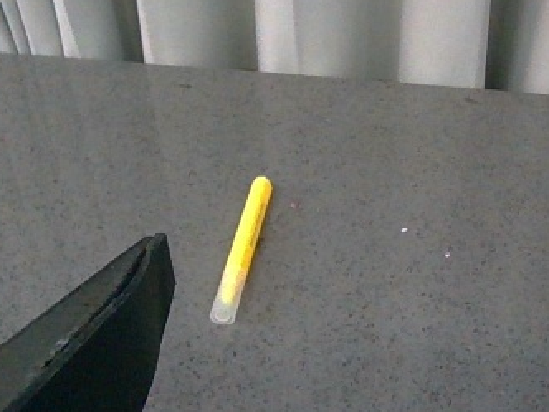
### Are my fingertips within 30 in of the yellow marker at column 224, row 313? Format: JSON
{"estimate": true}

